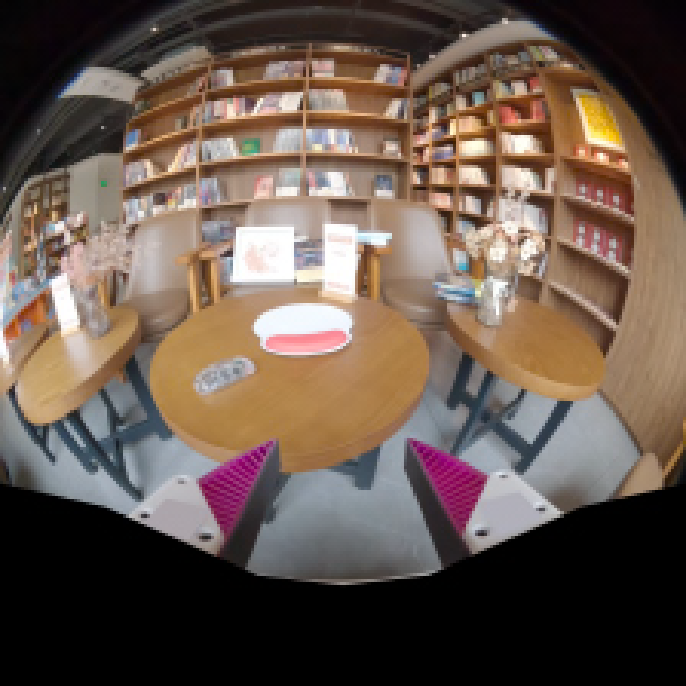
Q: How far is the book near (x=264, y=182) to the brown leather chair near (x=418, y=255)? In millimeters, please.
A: 1567 mm or so.
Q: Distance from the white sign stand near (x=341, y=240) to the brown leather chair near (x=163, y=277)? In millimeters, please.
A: 1071 mm or so.
